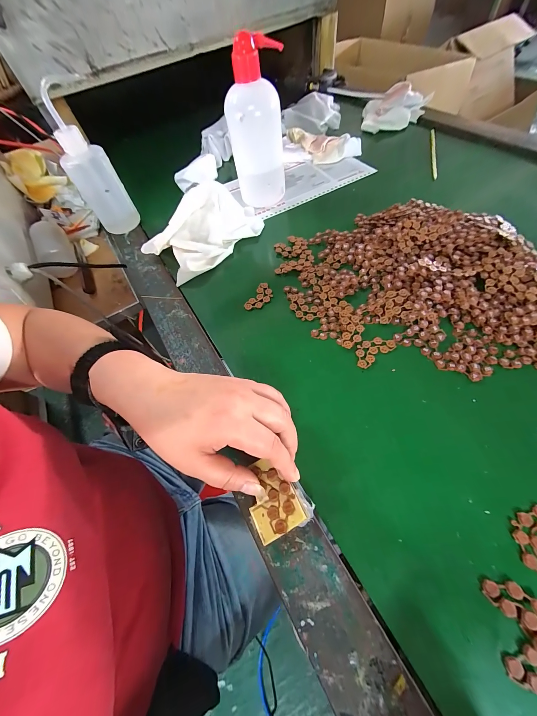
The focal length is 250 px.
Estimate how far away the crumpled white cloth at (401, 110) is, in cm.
53.7
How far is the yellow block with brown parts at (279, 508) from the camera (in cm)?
19.7
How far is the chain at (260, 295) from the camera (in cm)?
33.3
